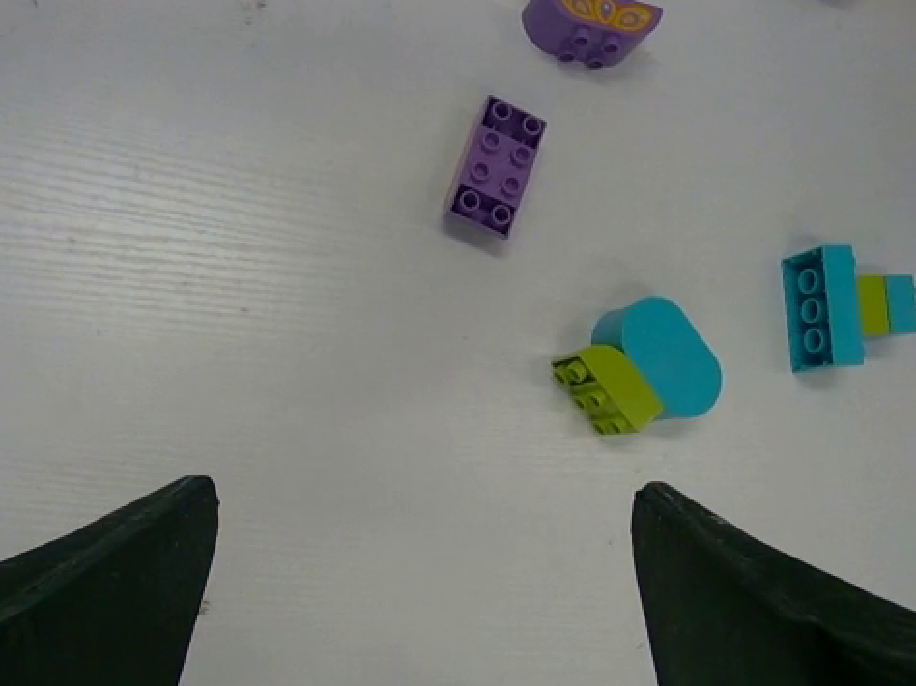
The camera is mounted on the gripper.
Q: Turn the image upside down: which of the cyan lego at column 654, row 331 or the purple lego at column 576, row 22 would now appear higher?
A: the cyan lego
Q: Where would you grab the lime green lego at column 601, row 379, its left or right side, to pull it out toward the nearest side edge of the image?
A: right
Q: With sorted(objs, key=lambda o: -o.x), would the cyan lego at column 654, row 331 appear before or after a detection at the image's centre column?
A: before
